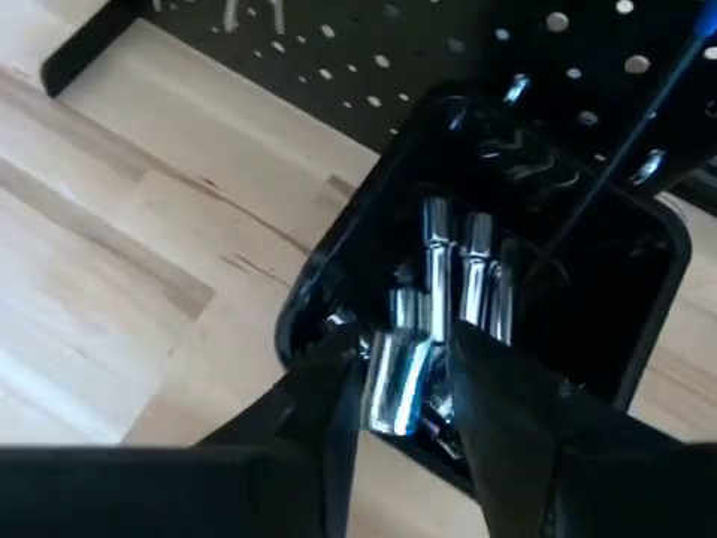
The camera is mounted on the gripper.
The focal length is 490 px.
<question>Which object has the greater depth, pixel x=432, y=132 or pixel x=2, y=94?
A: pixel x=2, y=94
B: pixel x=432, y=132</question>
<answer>A: pixel x=2, y=94</answer>
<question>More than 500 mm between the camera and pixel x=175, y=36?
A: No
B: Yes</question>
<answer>A: No</answer>
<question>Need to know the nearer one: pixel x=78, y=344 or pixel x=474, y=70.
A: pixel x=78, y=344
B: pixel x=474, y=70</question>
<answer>B: pixel x=474, y=70</answer>
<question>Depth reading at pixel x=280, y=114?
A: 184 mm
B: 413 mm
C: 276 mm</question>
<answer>C: 276 mm</answer>
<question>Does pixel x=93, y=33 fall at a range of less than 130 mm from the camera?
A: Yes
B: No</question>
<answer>B: No</answer>
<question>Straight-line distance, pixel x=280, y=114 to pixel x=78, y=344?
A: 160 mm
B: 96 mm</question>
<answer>A: 160 mm</answer>
